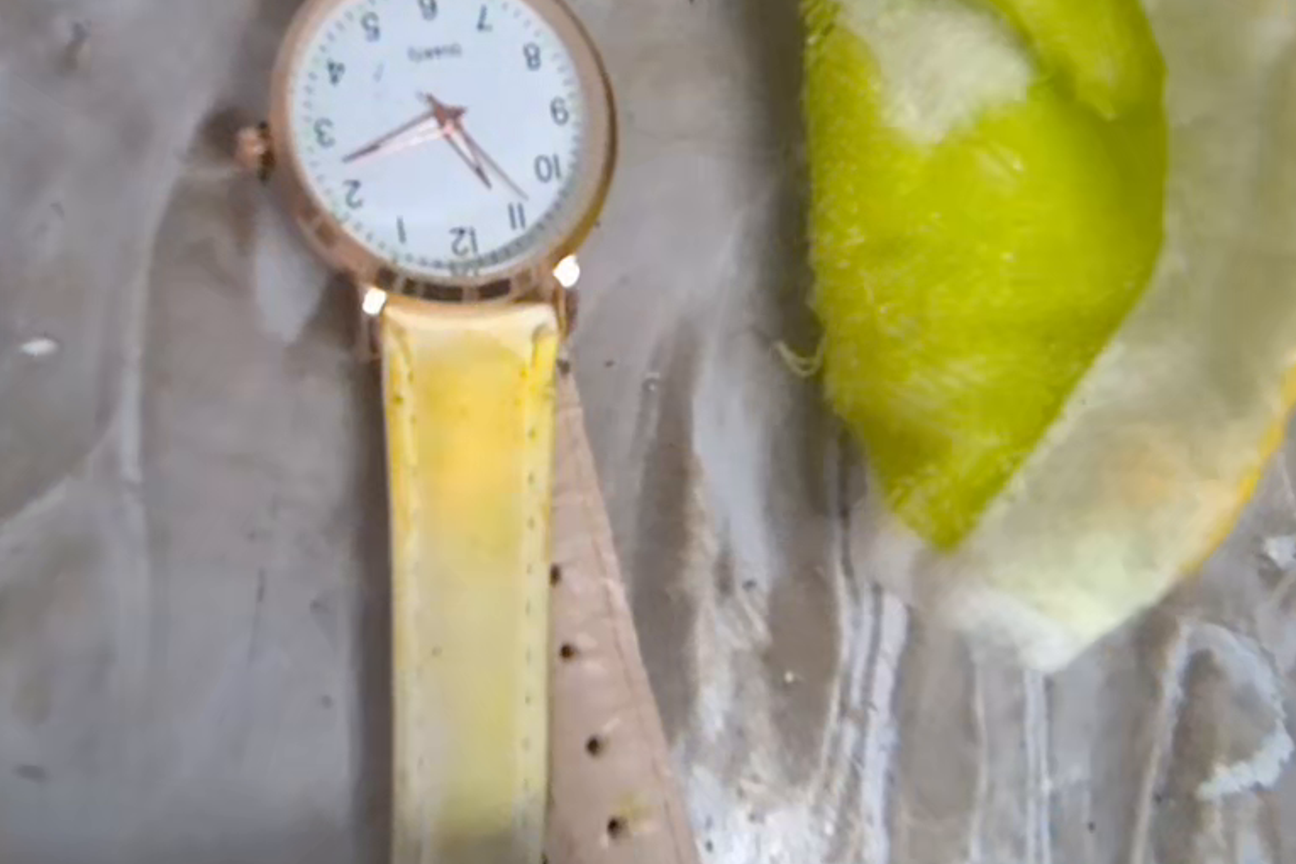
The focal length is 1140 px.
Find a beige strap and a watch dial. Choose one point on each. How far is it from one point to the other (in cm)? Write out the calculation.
Beige strap: pixel (625, 837), depth ≈ 9.7 cm
Watch dial: pixel (444, 117), depth ≈ 9.7 cm
Difference across the image ≈ 5.9 cm
Depth difference = 9.7 - 9.7 = 0.0 cm
Total distance = sqrt(difference across the image^2 + depth difference^2) = sqrt(5.9^2 + 0.0^2) = 5.9 cm
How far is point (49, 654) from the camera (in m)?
0.09
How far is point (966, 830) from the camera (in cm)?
11.5
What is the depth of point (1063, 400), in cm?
10.0
